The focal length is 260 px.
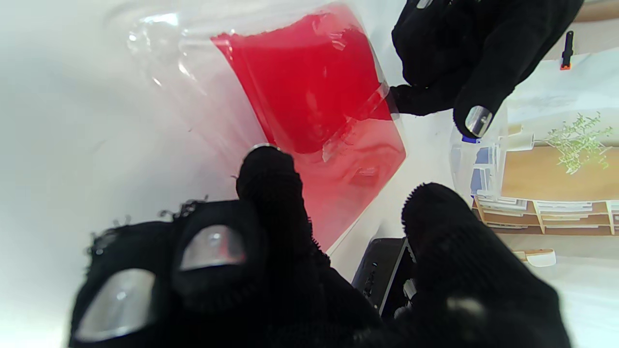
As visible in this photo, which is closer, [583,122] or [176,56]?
[176,56]

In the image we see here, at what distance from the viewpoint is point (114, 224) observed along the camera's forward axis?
0.350ft

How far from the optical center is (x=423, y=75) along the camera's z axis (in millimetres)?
185

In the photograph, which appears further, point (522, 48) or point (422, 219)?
point (522, 48)

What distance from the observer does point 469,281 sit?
6.7cm

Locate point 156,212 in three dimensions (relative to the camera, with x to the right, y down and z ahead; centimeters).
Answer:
(-6.4, 1.6, 11.8)

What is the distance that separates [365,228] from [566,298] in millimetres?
544

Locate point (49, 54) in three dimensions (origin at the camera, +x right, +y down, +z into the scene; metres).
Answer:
(-0.089, -0.044, 0.092)

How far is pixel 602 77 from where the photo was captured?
695mm

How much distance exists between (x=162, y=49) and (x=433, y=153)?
15.17 inches

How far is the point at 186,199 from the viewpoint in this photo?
0.419 ft

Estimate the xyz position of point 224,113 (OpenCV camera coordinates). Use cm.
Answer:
(-4.1, -3.5, 14.2)

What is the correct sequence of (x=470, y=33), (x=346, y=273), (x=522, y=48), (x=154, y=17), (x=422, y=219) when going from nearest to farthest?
(x=422, y=219), (x=154, y=17), (x=522, y=48), (x=470, y=33), (x=346, y=273)

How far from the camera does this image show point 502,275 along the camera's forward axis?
6.6 cm

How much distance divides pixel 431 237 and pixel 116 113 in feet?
0.414

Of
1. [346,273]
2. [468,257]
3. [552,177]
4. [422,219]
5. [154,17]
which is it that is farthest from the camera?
[552,177]

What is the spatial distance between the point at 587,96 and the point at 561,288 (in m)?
0.542

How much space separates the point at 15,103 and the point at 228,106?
0.265ft

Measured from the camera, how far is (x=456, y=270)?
71 millimetres

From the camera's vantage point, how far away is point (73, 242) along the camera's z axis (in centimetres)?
9.7

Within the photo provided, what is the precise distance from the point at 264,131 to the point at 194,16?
2.56 inches

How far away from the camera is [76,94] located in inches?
3.83

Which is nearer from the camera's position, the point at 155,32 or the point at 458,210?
the point at 458,210
